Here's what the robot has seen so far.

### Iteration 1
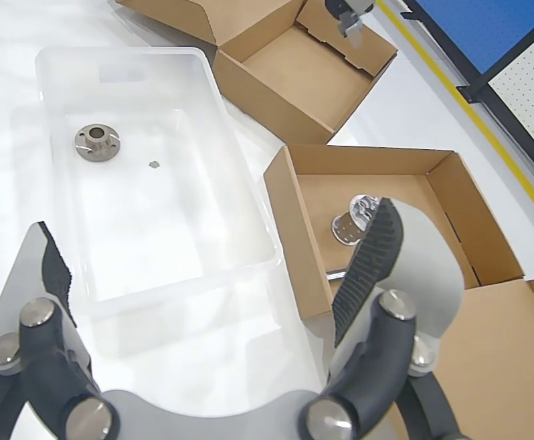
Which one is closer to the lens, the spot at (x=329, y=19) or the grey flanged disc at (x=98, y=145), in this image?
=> The grey flanged disc at (x=98, y=145)

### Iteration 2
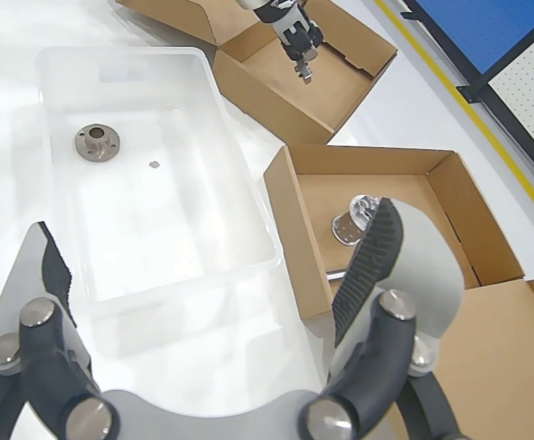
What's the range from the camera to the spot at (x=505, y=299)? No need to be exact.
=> Approximately 41 centimeters
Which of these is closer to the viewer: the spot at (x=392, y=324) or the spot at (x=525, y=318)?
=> The spot at (x=392, y=324)
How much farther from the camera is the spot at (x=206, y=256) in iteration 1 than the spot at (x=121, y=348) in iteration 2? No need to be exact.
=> 7 centimeters
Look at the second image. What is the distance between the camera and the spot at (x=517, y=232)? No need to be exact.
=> Approximately 134 centimeters
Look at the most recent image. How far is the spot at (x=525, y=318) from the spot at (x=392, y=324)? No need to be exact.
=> Approximately 43 centimeters
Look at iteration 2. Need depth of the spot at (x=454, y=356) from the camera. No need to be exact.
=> Approximately 34 centimeters
